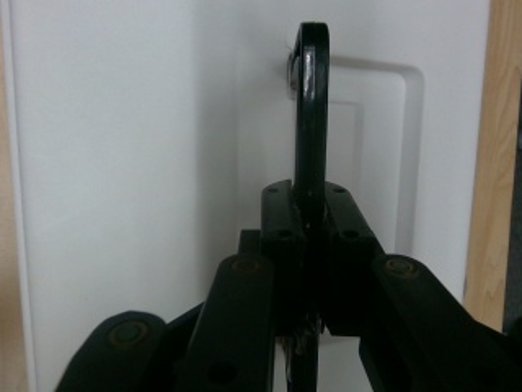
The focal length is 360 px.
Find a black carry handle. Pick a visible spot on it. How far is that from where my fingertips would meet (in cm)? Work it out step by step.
Where the fingertips would meet: pixel (295, 216), depth ~ 11.2 cm
Black carry handle: pixel (309, 59), depth ~ 8.3 cm
Ahead = object depth - fingertip depth = 8.3 - 11.2 = -2.9 cm
Right of the fingertips ~ 0.1 cm
Down from the fingertips ~ -3.8 cm
Distance = sqrt(ahead**2 + right**2 + down**2) = sqrt((-2.9)**2 + 0.1**2 + (-3.8)**2) = 4.8 cm
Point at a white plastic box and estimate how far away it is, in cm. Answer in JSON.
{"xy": [150, 105], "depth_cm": 25.5}
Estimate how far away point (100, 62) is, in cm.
24.1
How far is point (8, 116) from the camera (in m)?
0.227
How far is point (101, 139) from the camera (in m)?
0.247
